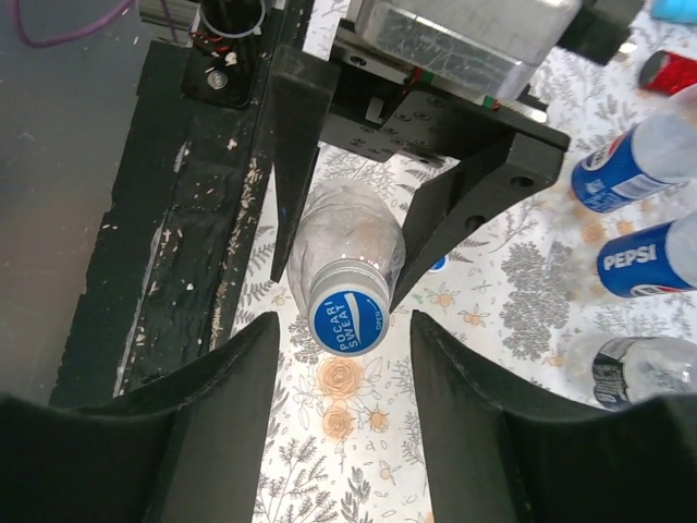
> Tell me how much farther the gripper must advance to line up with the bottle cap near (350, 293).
approximately 0.008 m
